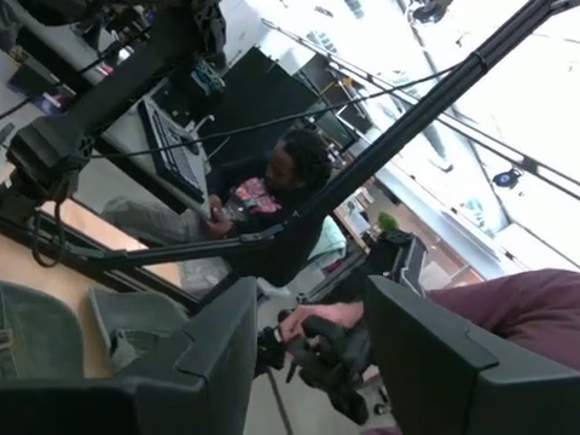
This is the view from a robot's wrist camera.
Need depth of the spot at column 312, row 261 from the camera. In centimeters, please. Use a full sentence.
Looking through the camera, the spot at column 312, row 261 is about 181 centimeters away.
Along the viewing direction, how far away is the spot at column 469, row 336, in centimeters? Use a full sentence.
The spot at column 469, row 336 sits 7 centimeters from the camera.
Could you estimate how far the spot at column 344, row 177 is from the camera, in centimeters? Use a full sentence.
Measured from the camera, the spot at column 344, row 177 is 68 centimeters away.
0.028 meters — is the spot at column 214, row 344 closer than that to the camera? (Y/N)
N.
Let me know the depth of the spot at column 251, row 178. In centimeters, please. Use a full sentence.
The depth of the spot at column 251, row 178 is 171 centimeters.
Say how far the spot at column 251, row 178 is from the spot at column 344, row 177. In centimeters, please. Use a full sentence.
As the crow flies, the spot at column 251, row 178 to the spot at column 344, row 177 is 107 centimeters.
